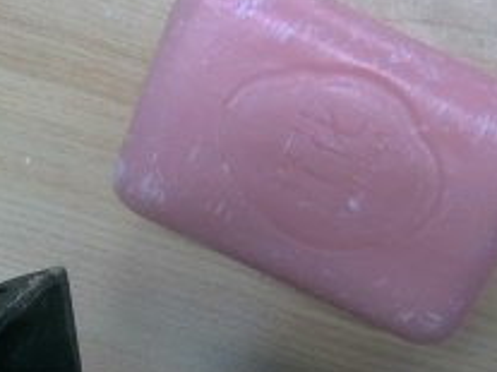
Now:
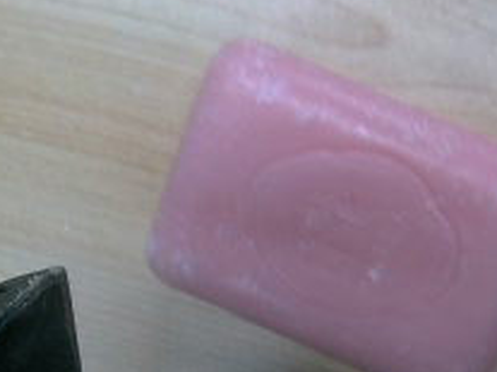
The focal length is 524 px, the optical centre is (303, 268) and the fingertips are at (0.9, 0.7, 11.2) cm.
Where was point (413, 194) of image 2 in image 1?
[397, 120]
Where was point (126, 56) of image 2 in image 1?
out of view
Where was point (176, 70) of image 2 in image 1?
out of view
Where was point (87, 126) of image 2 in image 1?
[52, 50]
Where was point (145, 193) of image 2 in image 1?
[113, 124]
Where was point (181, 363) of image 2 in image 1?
[147, 305]
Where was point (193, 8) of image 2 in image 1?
out of view
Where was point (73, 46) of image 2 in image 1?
out of view
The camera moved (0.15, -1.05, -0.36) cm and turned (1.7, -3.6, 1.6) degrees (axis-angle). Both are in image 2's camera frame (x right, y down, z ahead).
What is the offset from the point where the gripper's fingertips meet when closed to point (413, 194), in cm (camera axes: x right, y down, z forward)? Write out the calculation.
In image 1: (397, 120)
Lens distortion: small
Corrected for the turn = (397, 120) rotated by (-1.7, 3.6, -1.6) degrees = (427, 132)
Parallax in y = 132 − 194 = -62 px
Pixels from centre = 132 − 268 = -136 px
Depth = (focal length × move down − pixels from centre × move ahead) ÷ parallax = (524 × (-1.05) − (-136) × (-0.36)) ÷ (-62) = (-550.2 − 48.96) ÷ (-62) = -599.16 ÷ (-62) = 9.7 cm
Right of the camera = (x − centre x) × depth ÷ focal length = (413 − 303) × 9.7 ÷ 524 = 2.0 cm
Down from the camera = (y − centre y) × depth ÷ focal length = (194 − 268) × 9.7 ÷ 524 = -1.4 cm
Offset = (right, down, depth) − fingertips = (2.0, -1.4, 9.7) − (0.9, 0.7, 11.2) = (1.1, -2.1, -1.5) cm
If I closed now, would that point be between the fingertips? no
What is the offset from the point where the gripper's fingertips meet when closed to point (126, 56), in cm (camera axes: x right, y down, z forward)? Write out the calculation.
In image 1: out of view, so can't triangulate
Depth ≈ 12.7 cm
Right of the camera = (x − centre x) × depth ÷ focal length = (126 − 303) × 12.7 ÷ 524 = -4.3 cm
Down from the camera = (y − centre y) × depth ÷ focal length = (56 − 268) × 12.7 ÷ 524 = -5.1 cm
Offset = (right, down, depth) − fingertips = (-4.3, -5.1, 12.7) − (0.9, 0.7, 11.2) = (-5.2, -5.8, 1.5) cm
If I closed now, would that point be between the fingertips? no
